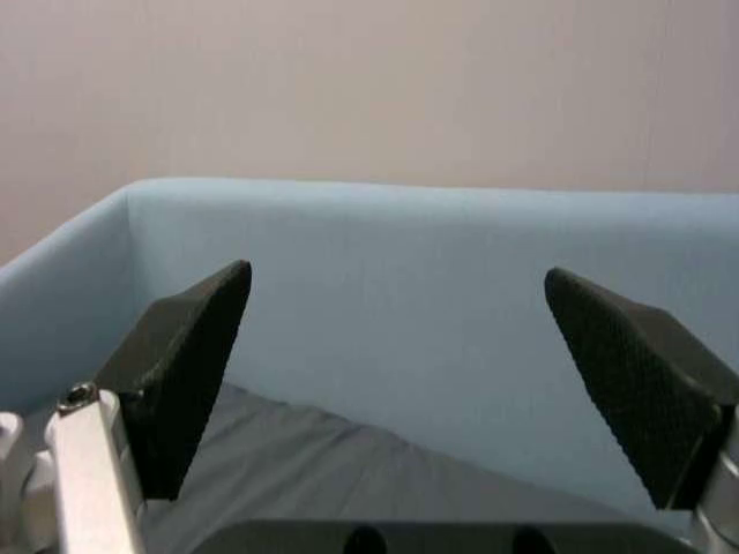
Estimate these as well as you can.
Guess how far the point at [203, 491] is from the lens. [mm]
Looks like 547 millimeters.
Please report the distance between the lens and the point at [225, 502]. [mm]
Looks like 533 millimeters.
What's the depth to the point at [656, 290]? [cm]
It's about 42.9 centimeters away.
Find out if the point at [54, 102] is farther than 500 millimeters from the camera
Yes
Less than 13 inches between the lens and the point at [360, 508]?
No
